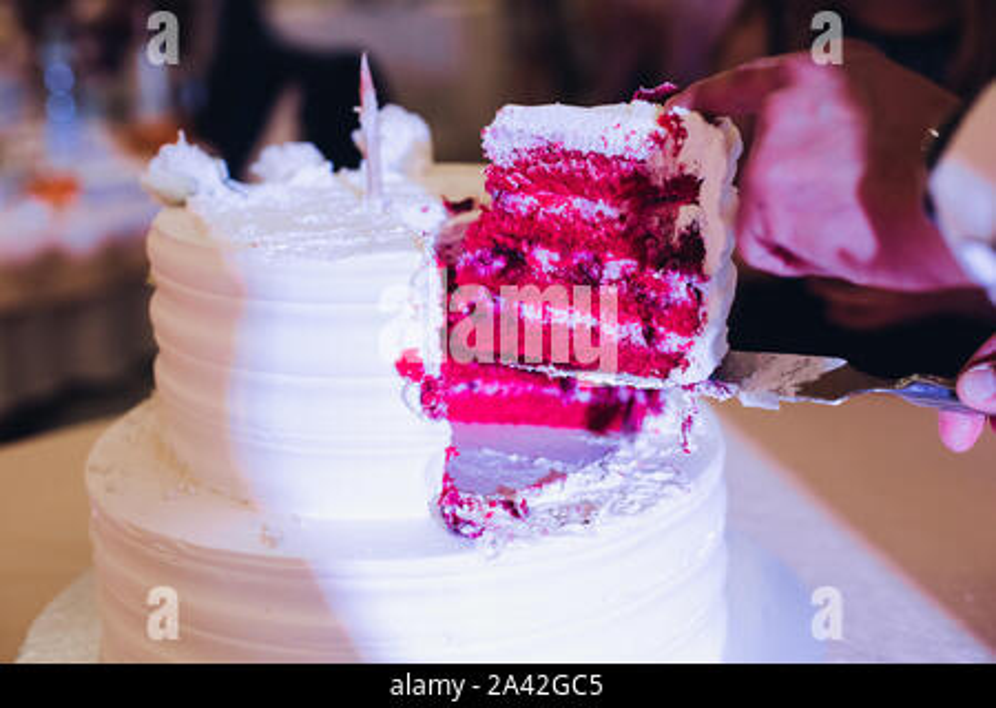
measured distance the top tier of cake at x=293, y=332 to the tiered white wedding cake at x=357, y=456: 58 mm
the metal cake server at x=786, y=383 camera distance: 658 mm
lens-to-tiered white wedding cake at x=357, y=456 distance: 650 mm
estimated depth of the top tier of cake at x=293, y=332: 641 mm
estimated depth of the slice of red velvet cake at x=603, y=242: 686 mm
